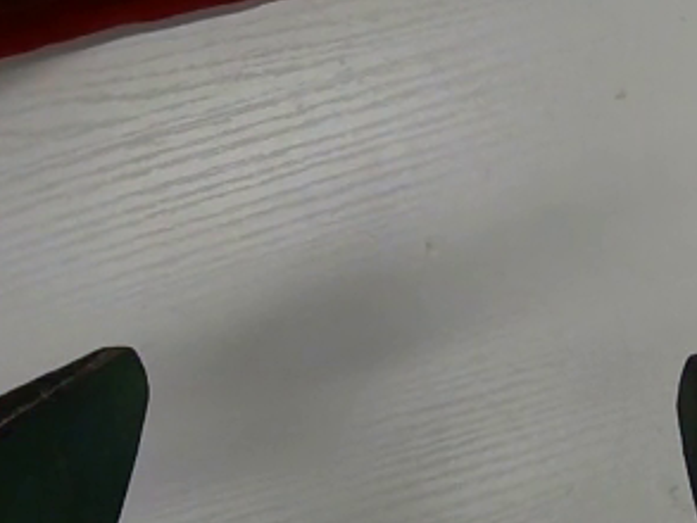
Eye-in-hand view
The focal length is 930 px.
Estimate how far the surface at (667, 288) lies from the surface at (51, 260) in the physical scene.
Roughly 181 mm.
From the camera, how far is the surface at (110, 407)?
Roughly 142 mm.
Q: distance between the surface at (650, 20) and the surface at (110, 407)?
Roughly 208 mm.
Quick one: depth of the surface at (667, 288)?
Roughly 279 mm.
what is distance of the surface at (181, 234) to the camera
Roughly 271 mm.
From the camera, how far is the surface at (13, 55)?
Roughly 260 mm.
